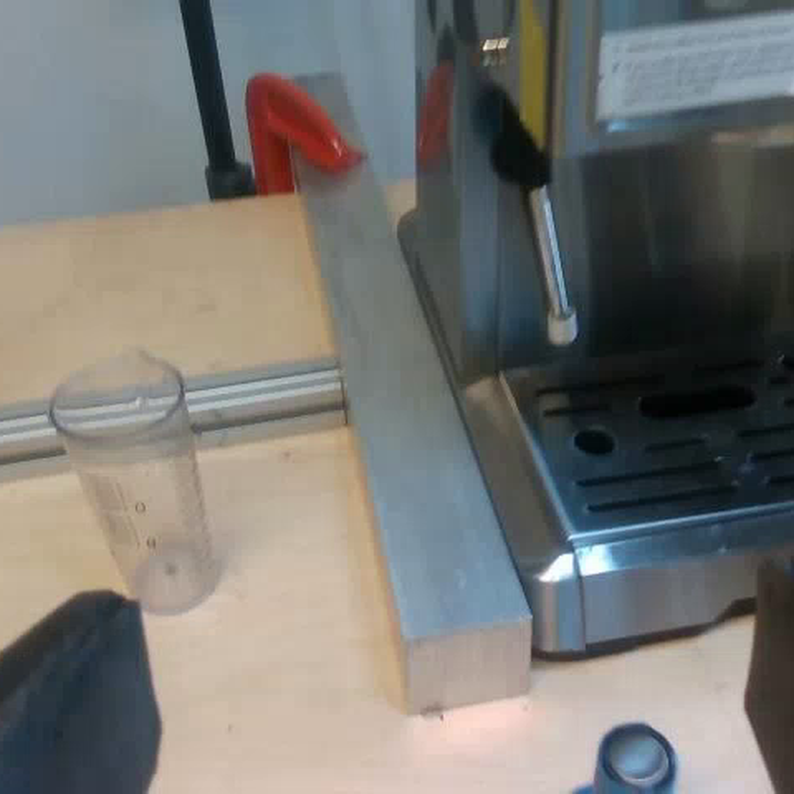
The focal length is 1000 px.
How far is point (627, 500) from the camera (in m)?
0.41
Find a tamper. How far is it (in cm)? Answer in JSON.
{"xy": [636, 761], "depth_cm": 31.2}
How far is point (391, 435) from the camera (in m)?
0.46
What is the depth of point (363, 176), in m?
0.66
